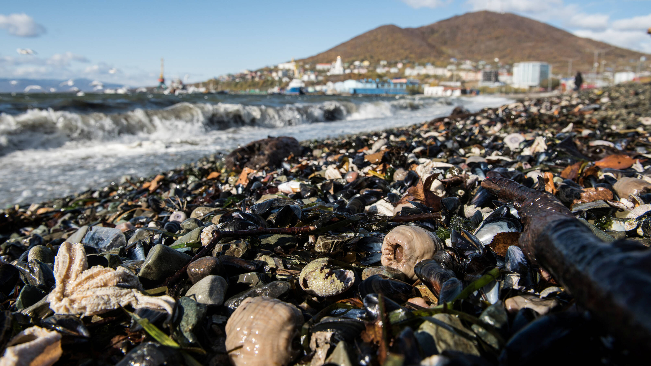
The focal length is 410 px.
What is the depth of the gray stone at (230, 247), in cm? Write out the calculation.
Endpoints: (212, 251), (248, 252)
Real size ≈ 4.0 cm
Apparent size = √((248 - 212)² + (252 - 251)²) = 36 px
Distance = focal length × real size / apparent size = 410 × 4.0 / 36 = 45.6 cm
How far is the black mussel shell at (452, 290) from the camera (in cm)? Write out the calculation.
Endpoints: (460, 280), (438, 303)
Real size ≈ 2.8 cm
Apparent size = √((460 - 438)² + (303 - 280)²) = 32 px
Distance = focal length × real size / apparent size = 410 × 2.8 / 32 = 35.9 cm
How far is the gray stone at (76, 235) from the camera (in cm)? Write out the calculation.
Endpoints: (70, 242), (88, 226)
Real size ≈ 4.2 cm
Apparent size = √((88 - 70)² + (242 - 226)²) = 24 px
Distance = focal length × real size / apparent size = 410 × 4.2 / 24 = 71.8 cm
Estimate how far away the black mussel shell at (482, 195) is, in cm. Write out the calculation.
Endpoints: (481, 186), (468, 205)
Real size ≈ 3.2 cm
Apparent size = √((481 - 468)² + (205 - 186)²) = 23 px
Distance = focal length × real size / apparent size = 410 × 3.2 / 23 = 57.0 cm
